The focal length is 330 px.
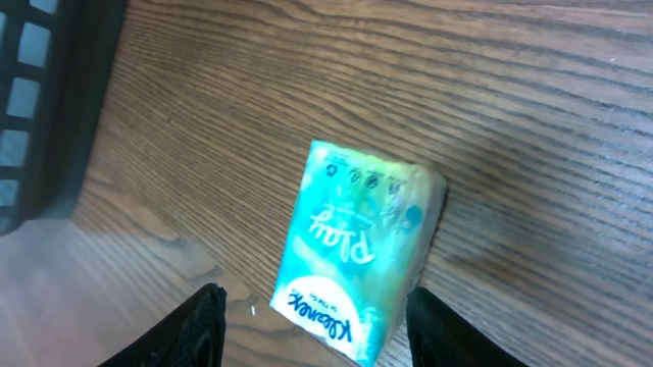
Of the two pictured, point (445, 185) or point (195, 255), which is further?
point (195, 255)

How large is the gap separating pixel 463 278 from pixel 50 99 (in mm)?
291

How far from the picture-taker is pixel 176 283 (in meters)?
0.212

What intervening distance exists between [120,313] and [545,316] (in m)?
0.265

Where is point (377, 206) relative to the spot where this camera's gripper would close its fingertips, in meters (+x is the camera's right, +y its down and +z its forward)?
(0.019, -0.026, 0.022)

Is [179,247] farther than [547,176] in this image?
Yes

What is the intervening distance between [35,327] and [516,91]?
17.01 inches

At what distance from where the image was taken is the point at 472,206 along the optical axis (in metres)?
0.127

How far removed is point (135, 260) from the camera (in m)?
0.237

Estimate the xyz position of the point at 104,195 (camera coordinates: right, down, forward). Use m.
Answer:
(-0.175, 0.010, 0.262)

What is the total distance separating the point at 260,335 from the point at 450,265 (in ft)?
0.350

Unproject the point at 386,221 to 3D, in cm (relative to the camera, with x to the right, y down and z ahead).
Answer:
(2.2, 1.4, 11.5)

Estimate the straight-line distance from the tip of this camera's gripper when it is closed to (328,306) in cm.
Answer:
3.1

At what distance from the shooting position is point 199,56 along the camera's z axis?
0.700 feet

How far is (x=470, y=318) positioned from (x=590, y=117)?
0.082 m

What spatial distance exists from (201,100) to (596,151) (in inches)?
7.89

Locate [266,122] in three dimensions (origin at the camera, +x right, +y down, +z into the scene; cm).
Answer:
(-3.1, -3.2, 18.1)

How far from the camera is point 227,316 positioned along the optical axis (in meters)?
0.188

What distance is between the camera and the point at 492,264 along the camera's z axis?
0.122 metres

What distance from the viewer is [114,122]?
0.260 metres

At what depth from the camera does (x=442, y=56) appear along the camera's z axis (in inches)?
5.35

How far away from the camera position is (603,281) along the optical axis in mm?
106

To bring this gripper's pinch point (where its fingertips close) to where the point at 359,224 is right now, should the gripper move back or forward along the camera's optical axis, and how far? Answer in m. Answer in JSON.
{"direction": "forward", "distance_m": 0.024}

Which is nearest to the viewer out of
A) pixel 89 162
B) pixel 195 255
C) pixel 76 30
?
pixel 195 255

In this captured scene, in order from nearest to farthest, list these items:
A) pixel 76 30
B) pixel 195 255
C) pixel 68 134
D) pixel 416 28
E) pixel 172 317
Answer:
1. pixel 172 317
2. pixel 416 28
3. pixel 195 255
4. pixel 76 30
5. pixel 68 134

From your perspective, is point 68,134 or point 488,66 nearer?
point 488,66

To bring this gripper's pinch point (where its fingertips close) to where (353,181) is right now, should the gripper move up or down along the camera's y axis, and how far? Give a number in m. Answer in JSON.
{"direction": "up", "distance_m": 0.035}
